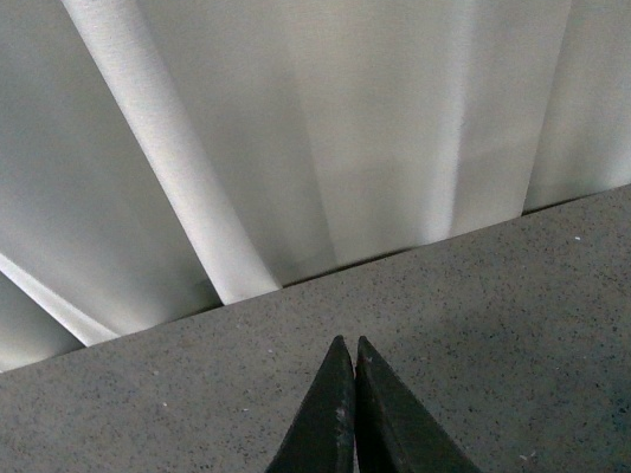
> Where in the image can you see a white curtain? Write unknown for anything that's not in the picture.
(313, 118)
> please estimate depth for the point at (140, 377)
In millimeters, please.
386 mm
